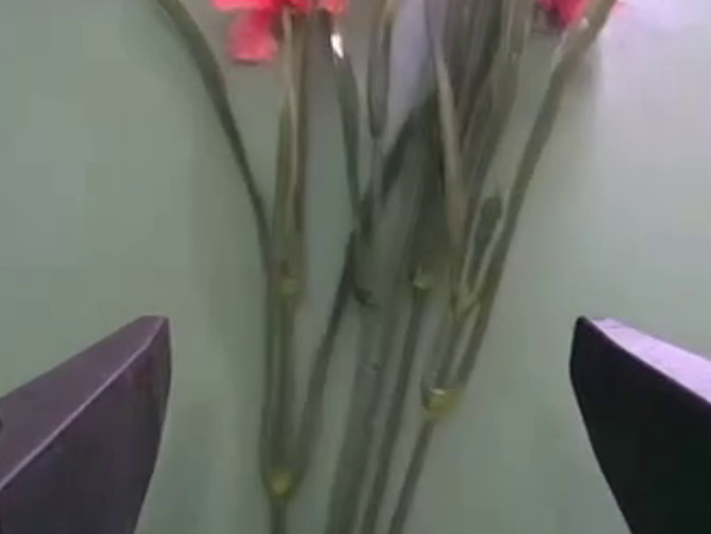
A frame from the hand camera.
(1) How much reach is still needed along the approach axis to get level with the pink spray at pixel (435, 109)? Tell me briefly.
Solution: The pink spray at pixel (435, 109): 83 mm.
(2) Lateral offset direction of the pink spray at pixel (435, 109) relative to the TCP: left or right? Tell me briefly.
Solution: The pink spray at pixel (435, 109)? right.
